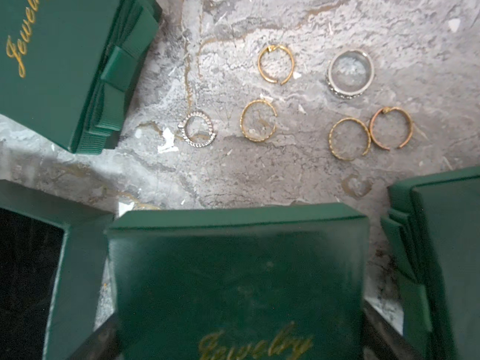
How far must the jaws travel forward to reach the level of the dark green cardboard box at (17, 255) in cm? 5 cm
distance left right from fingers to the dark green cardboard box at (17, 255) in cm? Left 14 cm
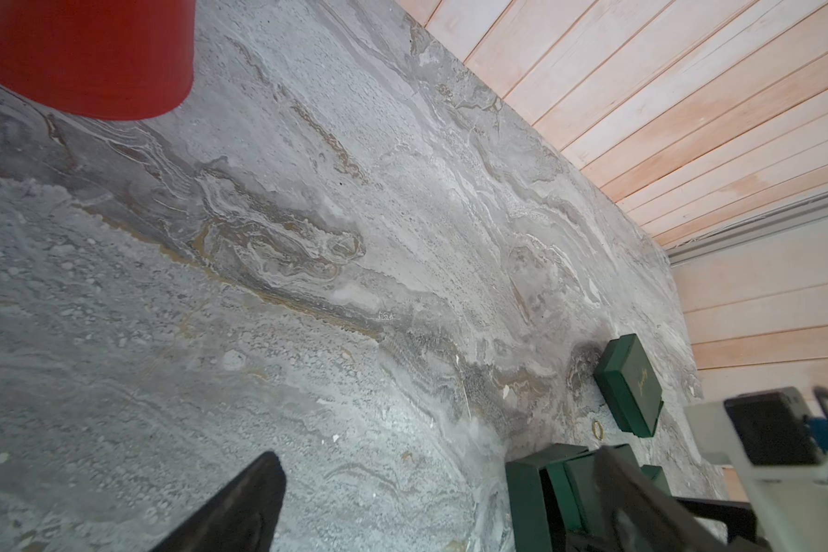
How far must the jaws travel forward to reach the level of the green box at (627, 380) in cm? 21 cm
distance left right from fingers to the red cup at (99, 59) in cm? Left 15 cm
